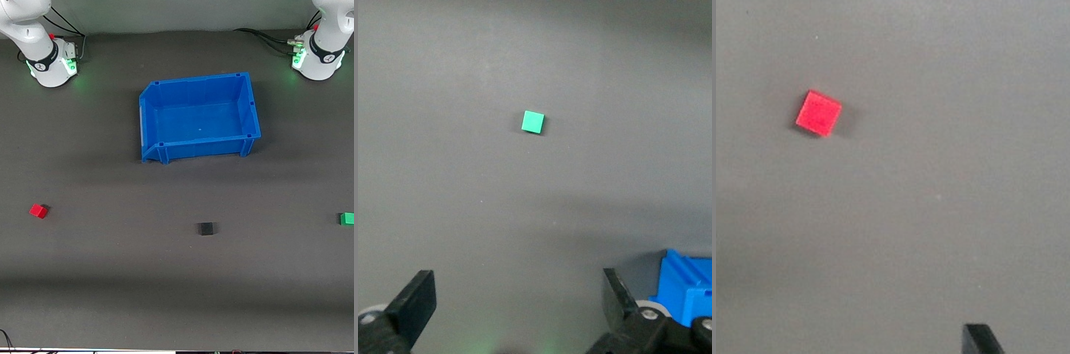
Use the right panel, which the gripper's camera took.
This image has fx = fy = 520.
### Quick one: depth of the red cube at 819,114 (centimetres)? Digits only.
53.4

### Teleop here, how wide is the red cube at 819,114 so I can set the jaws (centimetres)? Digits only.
3.9

